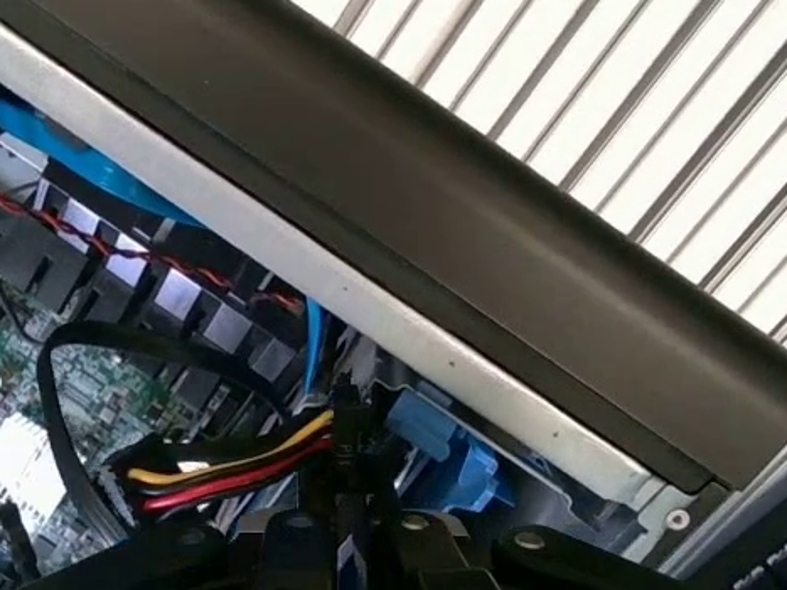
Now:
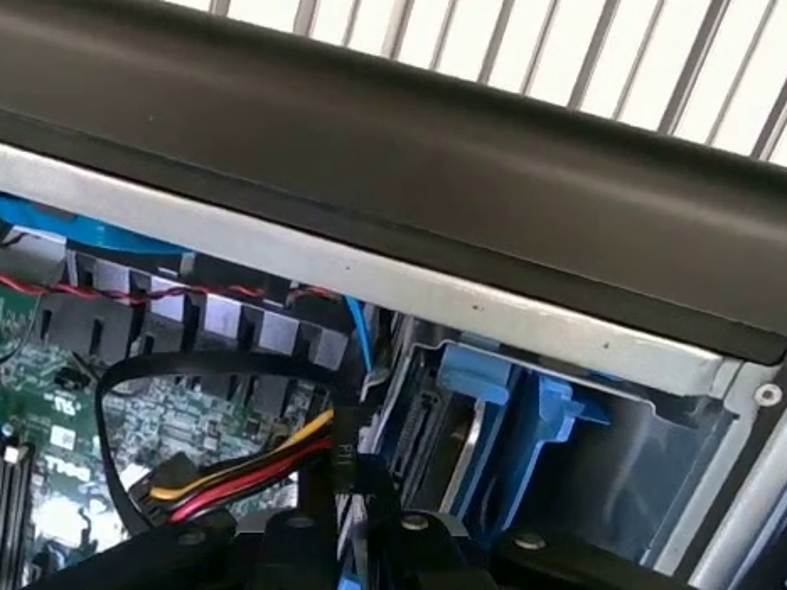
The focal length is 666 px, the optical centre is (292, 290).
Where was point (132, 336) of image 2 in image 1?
[76, 285]
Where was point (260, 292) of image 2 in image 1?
[227, 283]
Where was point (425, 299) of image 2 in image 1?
[407, 341]
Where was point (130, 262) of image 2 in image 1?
[105, 212]
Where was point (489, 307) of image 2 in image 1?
[464, 367]
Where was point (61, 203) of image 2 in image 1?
[80, 130]
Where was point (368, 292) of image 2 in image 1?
[356, 318]
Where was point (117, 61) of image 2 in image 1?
[190, 14]
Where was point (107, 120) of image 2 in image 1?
[160, 67]
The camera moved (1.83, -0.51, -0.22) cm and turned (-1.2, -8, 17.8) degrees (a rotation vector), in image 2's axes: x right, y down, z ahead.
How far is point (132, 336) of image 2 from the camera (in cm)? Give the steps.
Same point in image 1: (76, 285)
Lens distortion: small
Without the rotation = (76, 285) rotated by (1.2, 8, -17.8) degrees = (180, 322)
Shift in x = 180 − 132 = 48 px
Pixels from centre = 180 − 292 = -112 px
Depth = (focal length × move right − pixels from centre × move ahead) ÷ shift = (666 × 1.83 − (-112) × (-0.22)) ÷ 48 = (1218.78 − 24.64) ÷ 48 = 1194.14 ÷ 48 = 24.9 cm
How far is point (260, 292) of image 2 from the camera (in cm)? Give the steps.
Same point in image 1: (227, 283)
Lens distortion: small
Without the rotation = (227, 283) rotated by (1.2, 8, -17.8) degrees = (318, 275)
Shift in x = 318 − 260 = 58 px
Pixels from centre = 318 − 292 = 26 px
Depth = (focal length × move right − pixels from centre × move ahead) ÷ shift = (666 × 1.83 − 26 × (-0.22)) ÷ 58 = (1218.78 − (-5.72)) ÷ 58 = 1224.5 ÷ 58 = 21.1 cm
